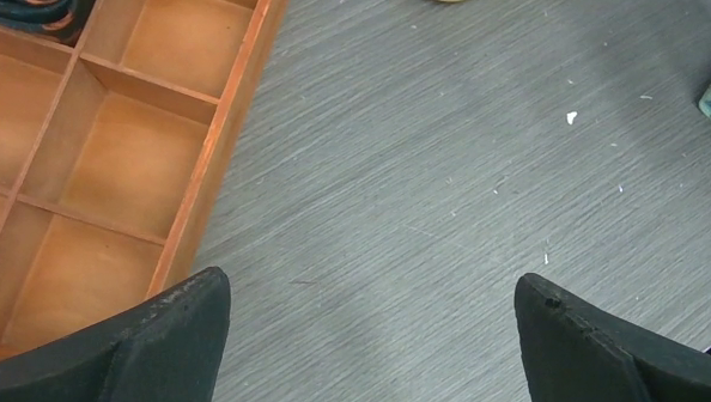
Question: Camera distance of the spot at 237,183, in mm? Just the number.
Answer: 337

Question: What's the straight distance from the spot at 149,270 over to the spot at 406,219, in mm? Just the number.
Answer: 164

Question: Estimate the true distance between the spot at 159,20 and the spot at 463,4. (in mm) Just the number.
Answer: 211

Question: Is it the case that the spot at 149,270 lies farther from the camera than the spot at 692,89?
Answer: no

Question: The spot at 406,219 is how far from the camera, in mm? Just the number.
Answer: 343

Question: If I'm looking through this camera, how far away is the spot at 463,4, in mm? Just the number.
Answer: 377

Question: In the actual world, the spot at 523,214 is how far from the spot at 692,89, in mm? Just the number.
Answer: 174

Question: Need depth of the spot at 159,20 from the camera. (in mm) Just the number.
Answer: 348

